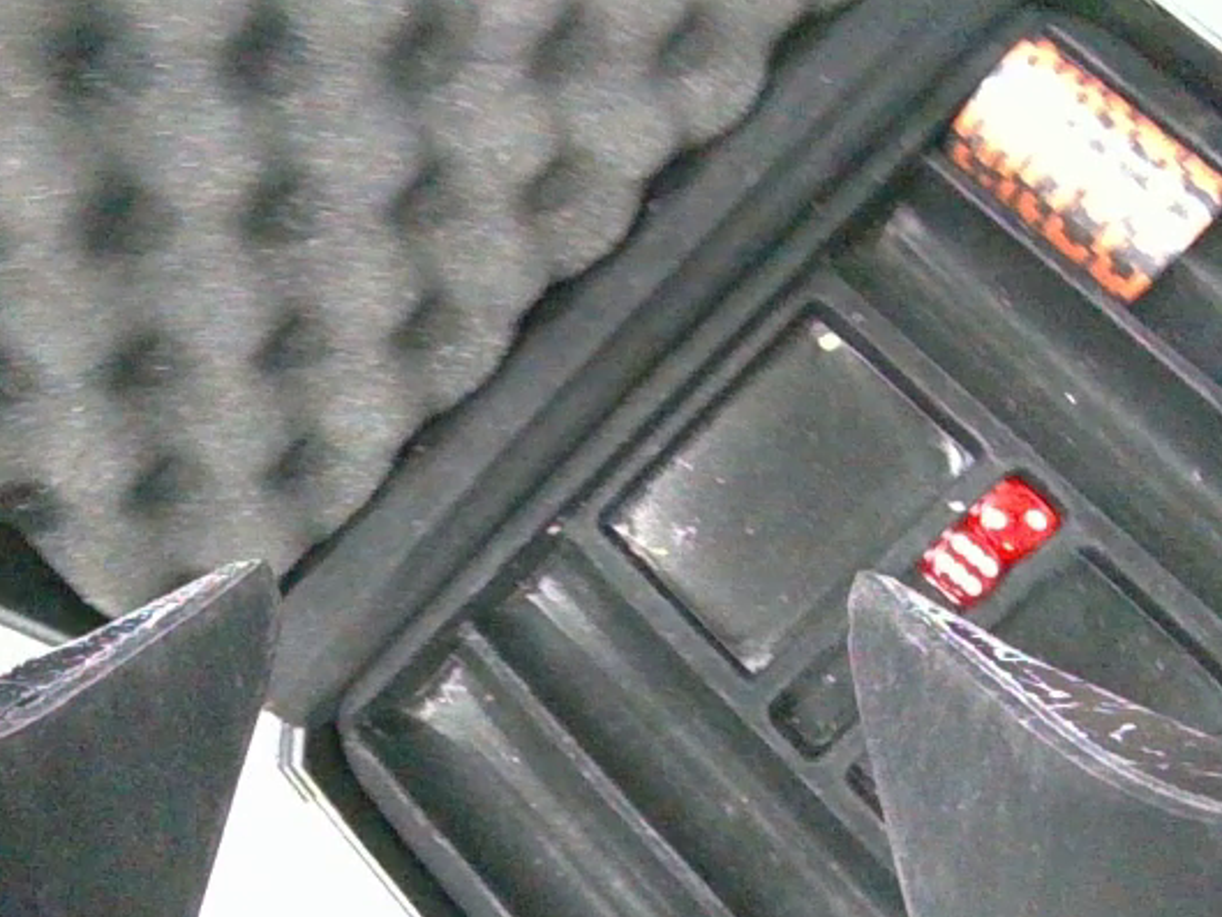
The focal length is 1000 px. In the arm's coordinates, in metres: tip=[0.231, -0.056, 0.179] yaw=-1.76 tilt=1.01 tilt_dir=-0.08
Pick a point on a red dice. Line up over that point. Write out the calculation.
Red dice: at (989, 539)
Spot straight below the gripper: (668, 590)
Gap right in the image ≈ 0.091 m
Gap up in the image ≈ 0.014 m
Image right, in the arm's axes = (cos(yaw), sin(yaw)) = (cos(-1.76), sin(-1.76)) = (-0.188, -0.982)
Image up, in the arm's axes = (-sin(yaw), cos(yaw)) = (0.982, -0.188)
Move = gap right × image right + gap up × image up = 0.091 × (-0.188, -0.982) + 0.014 × (0.982, -0.188) = (-0.003, -0.092) m
Goal = tip + move = (0.231, -0.056) + (-0.003, -0.092) = (0.228, -0.148) m
Distance to move = √((-0.003)² + (-0.092)²) = 0.092 m
Lined up before moving (within 0.02 m)? 0.092 ≥ 0.02, so no
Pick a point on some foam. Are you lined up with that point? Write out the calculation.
Foam: at (199, 190)
Spot straight below the gripper: (668, 590)
Gap right in the image ≈ -0.098 m
Gap up in the image ≈ 0.089 m
Image right, in the arm's axes = (cos(yaw), sin(yaw)) = (cos(-1.76), sin(-1.76)) = (-0.188, -0.982)
Image up, in the arm's axes = (-sin(yaw), cos(yaw)) = (0.982, -0.188)
Move = gap right × image right + gap up × image up = -0.098 × (-0.188, -0.982) + 0.089 × (0.982, -0.188) = (0.106, 0.080) m
Goal = tip + move = (0.231, -0.056) + (0.106, 0.080) = (0.337, 0.024) m
Distance to move = √(0.106² + 0.080²) = 0.133 m
Lined up (within 0.02 m)? 0.133 ≥ 0.02, so no
